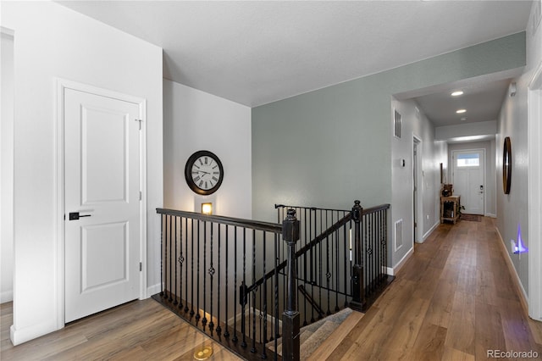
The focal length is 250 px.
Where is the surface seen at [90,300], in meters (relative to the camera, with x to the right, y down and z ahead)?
(-1.64, 1.09, 2.27)

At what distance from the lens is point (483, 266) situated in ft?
11.6

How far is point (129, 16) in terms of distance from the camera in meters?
2.28

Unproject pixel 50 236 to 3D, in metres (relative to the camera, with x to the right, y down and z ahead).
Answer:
(-1.82, 0.46, 2.07)

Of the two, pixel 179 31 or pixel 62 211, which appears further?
pixel 179 31

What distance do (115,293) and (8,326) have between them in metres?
0.82

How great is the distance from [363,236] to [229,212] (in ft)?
7.80

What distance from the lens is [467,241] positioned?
4965 mm

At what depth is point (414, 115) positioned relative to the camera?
4633 millimetres

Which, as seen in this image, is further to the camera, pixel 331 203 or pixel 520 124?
pixel 331 203

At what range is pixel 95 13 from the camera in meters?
2.23

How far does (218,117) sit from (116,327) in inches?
129

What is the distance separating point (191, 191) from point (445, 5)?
12.1ft

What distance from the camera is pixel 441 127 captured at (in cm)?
689

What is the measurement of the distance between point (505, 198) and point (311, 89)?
3.48m

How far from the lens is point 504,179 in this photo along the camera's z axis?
3.65m

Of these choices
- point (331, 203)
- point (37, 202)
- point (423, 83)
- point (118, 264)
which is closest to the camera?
point (37, 202)

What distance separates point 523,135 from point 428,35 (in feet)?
4.44

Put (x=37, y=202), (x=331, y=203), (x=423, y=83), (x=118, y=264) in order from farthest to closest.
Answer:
(x=331, y=203) > (x=423, y=83) > (x=118, y=264) > (x=37, y=202)

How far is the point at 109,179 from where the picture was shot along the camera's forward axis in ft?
7.91

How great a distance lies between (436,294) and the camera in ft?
8.93

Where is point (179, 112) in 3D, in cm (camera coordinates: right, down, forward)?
(-138, -103, 380)

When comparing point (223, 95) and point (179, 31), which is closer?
point (179, 31)
